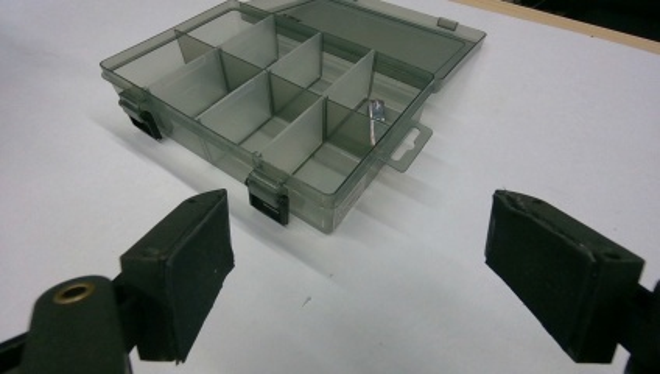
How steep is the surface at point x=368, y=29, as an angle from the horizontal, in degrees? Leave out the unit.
1
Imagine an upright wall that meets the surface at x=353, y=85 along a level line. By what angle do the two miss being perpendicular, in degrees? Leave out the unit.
89
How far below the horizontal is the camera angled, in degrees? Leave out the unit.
52
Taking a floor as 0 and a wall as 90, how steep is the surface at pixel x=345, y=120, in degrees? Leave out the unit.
88
